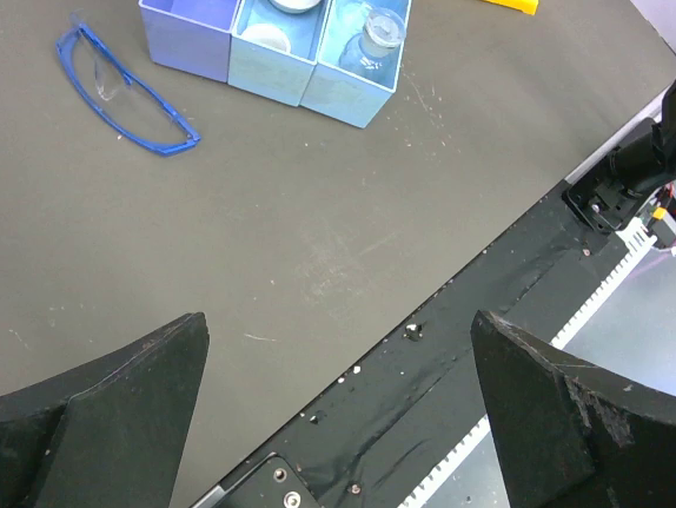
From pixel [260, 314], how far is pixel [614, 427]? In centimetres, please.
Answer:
34.5 centimetres
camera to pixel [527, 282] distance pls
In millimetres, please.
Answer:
480 millimetres
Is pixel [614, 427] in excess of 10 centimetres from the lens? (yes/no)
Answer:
No
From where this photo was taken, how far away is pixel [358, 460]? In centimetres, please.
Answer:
38.3 centimetres
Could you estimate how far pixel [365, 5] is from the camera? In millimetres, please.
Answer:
508 millimetres
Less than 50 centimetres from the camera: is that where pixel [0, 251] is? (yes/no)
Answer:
Yes
